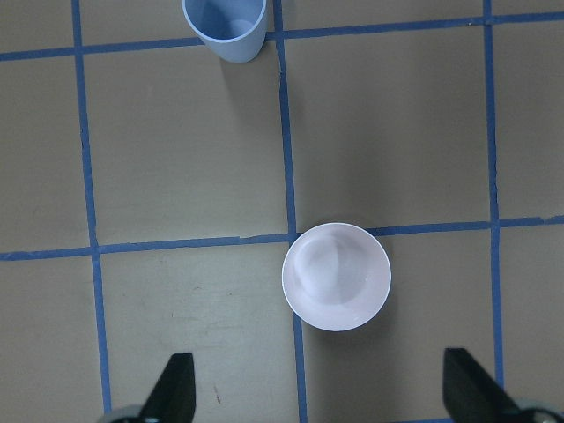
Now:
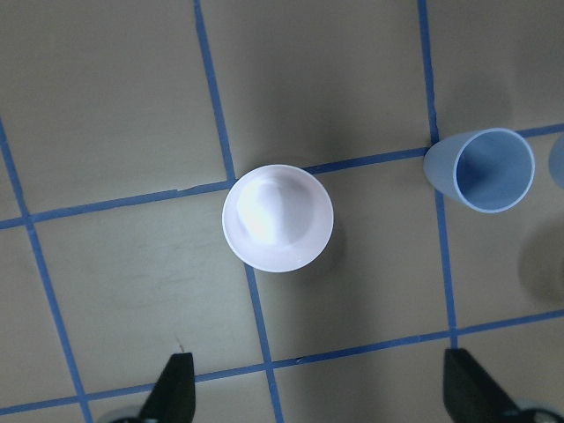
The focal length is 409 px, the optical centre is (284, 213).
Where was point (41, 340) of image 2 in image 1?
[83, 372]
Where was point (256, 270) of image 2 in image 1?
[304, 326]
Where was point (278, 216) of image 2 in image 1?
[333, 274]
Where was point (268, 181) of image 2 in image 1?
[327, 239]
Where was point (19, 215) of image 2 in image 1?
[88, 245]
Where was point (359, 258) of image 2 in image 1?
[410, 326]
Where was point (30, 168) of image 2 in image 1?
[106, 202]
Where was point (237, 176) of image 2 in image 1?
[298, 230]
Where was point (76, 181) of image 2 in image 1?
[146, 218]
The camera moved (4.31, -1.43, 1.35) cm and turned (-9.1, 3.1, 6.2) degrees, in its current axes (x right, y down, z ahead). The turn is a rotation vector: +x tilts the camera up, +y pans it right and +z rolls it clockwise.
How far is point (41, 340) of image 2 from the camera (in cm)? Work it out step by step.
Same point in image 1: (83, 372)
Lens distortion: small
Without the rotation = (83, 372) rotated by (9.1, -3.1, -6.2) degrees = (81, 325)
Parallax in x = 81 - 41 = 40 px
Pixels from centre = 81 - 284 = -203 px
Depth = (focal length * move right - pixels from centre * move ahead) / parallax = (409 * 4.31 - (-203) * 1.35) / 40 = (1762.79 - (-274.05)) / 40 = 2036.84 / 40 = 50.9 cm
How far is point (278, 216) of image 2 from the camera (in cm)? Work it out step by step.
Same point in image 1: (333, 274)
Lens distortion: small
Without the rotation = (333, 274) rotated by (9.1, -3.1, -6.2) degrees = (313, 204)
Parallax in x = 313 - 278 = 35 px
Pixels from centre = 313 - 284 = 29 px
Depth = (focal length * move right - pixels from centre * move ahead) / parallax = (409 * 4.31 - 29 * 1.35) / 35 = (1762.79 - 39.15) / 35 = 1723.64 / 35 = 49.2 cm
